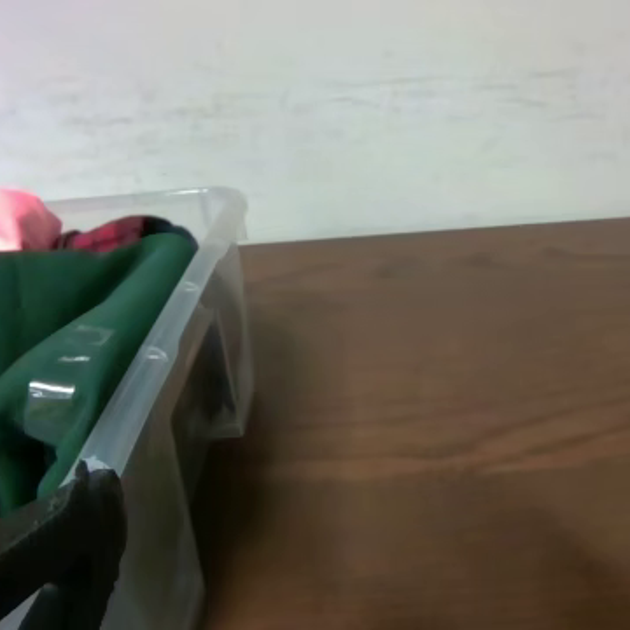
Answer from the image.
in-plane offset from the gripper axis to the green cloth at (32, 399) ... left by 121 mm and down by 31 mm
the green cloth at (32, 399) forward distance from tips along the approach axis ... 83 mm
